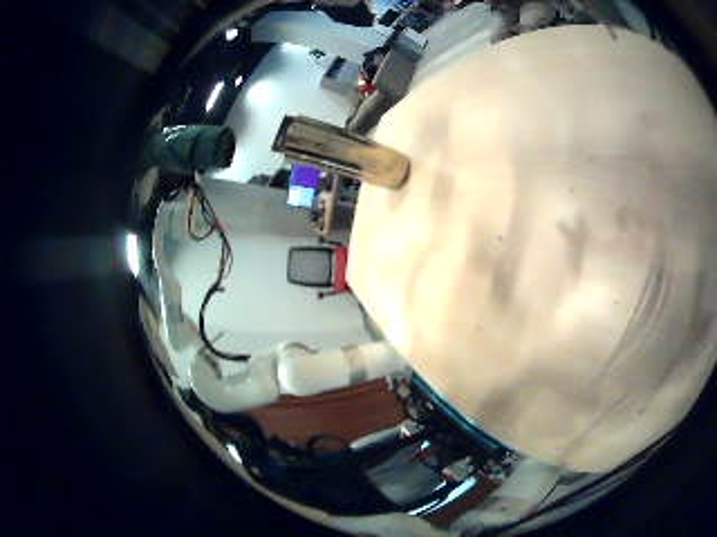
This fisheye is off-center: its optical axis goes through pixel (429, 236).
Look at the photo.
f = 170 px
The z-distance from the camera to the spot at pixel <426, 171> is 0.347m.
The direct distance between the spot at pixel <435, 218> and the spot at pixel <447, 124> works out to 0.210m.
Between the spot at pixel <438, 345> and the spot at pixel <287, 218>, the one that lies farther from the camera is the spot at pixel <287, 218>.
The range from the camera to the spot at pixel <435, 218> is 0.308m.
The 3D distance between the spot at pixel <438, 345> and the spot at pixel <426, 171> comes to 0.344m.
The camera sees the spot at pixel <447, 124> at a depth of 0.320m.
